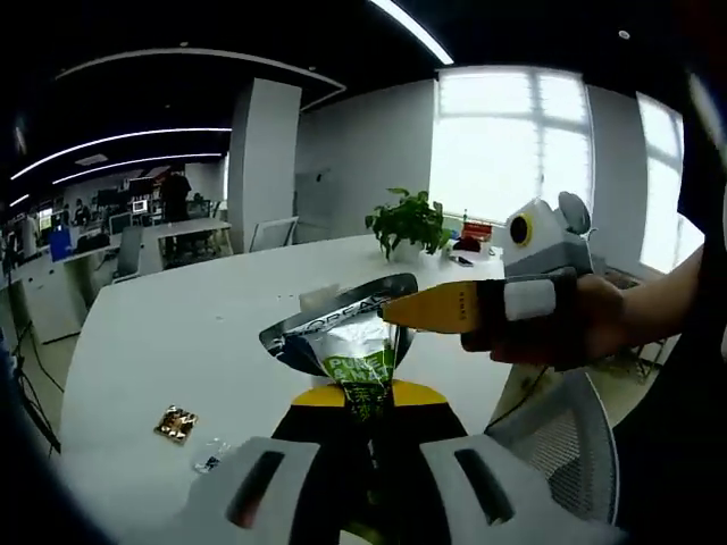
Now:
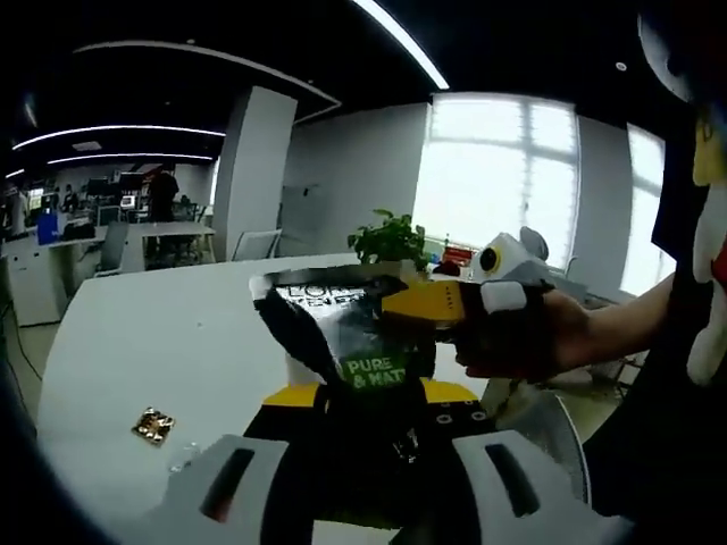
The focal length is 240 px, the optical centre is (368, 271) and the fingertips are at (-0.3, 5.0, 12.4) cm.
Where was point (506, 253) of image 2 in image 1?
[537, 225]
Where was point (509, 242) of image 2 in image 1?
[541, 211]
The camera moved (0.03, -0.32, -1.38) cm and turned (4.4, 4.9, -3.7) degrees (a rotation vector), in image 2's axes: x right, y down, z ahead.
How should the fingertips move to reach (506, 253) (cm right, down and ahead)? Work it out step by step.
Same point in image 1: (537, 225)
Lens distortion: too large to triangulate
Estimated depth ≈ 19.9 cm
Right of the camera ≈ 12.9 cm
Down from the camera ≈ -1.7 cm
Offset = (right, down, depth) - fingertips = (12.9, -1.7, 19.9) - (-0.3, 5.0, 12.4) = (13.2, -6.7, 7.5) cm
Between the fingers? no
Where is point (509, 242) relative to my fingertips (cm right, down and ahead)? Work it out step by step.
Same point in image 1: (541, 211)
Lens distortion: too large to triangulate
Estimated depth ≈ 19.8 cm
Right of the camera ≈ 13.3 cm
Down from the camera ≈ -2.8 cm
Offset = (right, down, depth) - fingertips = (13.3, -2.8, 19.8) - (-0.3, 5.0, 12.4) = (13.6, -7.8, 7.4) cm
Between the fingers? no
